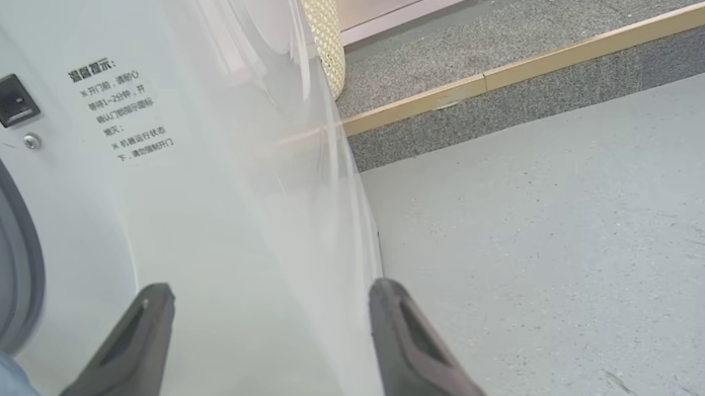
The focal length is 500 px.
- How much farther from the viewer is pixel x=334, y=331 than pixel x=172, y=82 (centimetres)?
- 13.7 centimeters
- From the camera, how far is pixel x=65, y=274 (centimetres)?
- 30.3 centimeters
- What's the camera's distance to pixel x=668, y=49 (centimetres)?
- 91.6 centimeters
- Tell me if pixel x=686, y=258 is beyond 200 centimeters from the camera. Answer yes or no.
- no
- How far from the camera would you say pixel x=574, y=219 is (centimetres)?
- 76.7 centimeters
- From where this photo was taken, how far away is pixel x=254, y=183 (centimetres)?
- 26.2 centimeters
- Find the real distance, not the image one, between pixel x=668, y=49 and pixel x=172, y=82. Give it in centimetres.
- 93.8 centimeters
